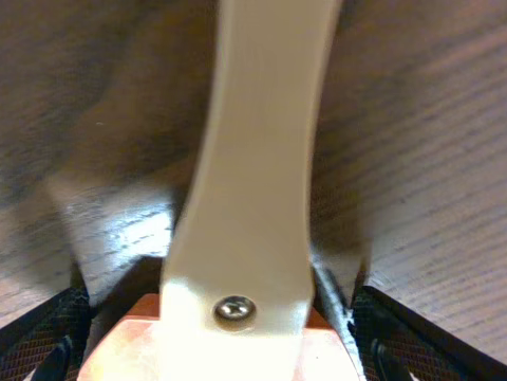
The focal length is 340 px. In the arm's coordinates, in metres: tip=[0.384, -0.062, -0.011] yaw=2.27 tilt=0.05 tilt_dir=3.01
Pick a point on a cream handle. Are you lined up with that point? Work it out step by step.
Cream handle: pixel (239, 249)
Where the gripper would land: (217, 315)
Offset right in the image ≈ 0.004 m
Offset up in the image ≈ 0.031 m
Image right, in the arm's axes = (cos(yaw), sin(yaw)) = (cos(2.27), sin(2.27)) = (-0.644, 0.765)
Image up, in the arm's axes = (-sin(yaw), cos(yaw)) = (-0.765, -0.644)
Move = offset right × image right + offset up × image up = 0.004 × (-0.644, 0.765) + 0.031 × (-0.765, -0.644) = (-0.026, -0.017) m
Target = tip + move = (0.384, -0.062) + (-0.026, -0.017) = (0.358, -0.079) m
Length of the move = √((-0.026)² + (-0.017)²) = 0.031 m
Lined up (within 0.02 m)? 0.031 ≥ 0.02, so no
